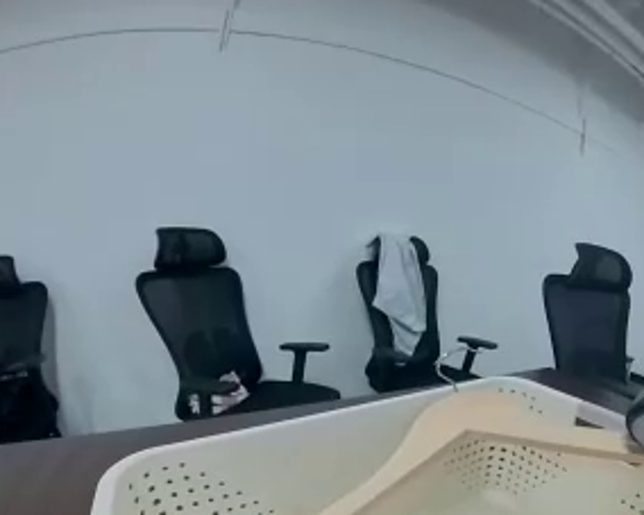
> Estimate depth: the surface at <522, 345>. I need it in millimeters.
2040 mm
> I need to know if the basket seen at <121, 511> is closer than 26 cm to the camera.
yep
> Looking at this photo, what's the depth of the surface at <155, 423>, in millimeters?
1616 mm
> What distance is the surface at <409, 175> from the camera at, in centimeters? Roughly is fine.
192 cm
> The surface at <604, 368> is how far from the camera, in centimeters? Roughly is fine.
97 cm
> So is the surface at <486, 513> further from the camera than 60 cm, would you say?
nope
